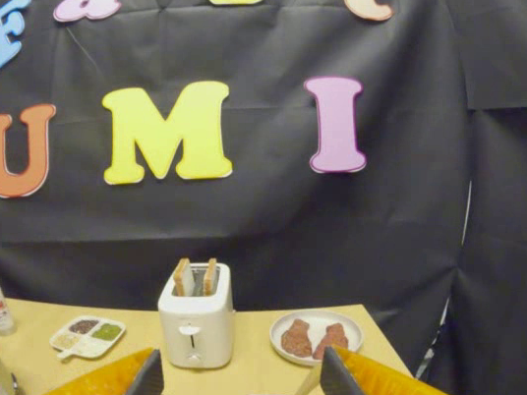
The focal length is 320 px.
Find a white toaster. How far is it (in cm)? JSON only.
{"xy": [196, 316], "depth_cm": 51.5}
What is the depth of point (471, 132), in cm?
76.5
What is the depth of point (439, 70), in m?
0.714
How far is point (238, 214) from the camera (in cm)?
84.5
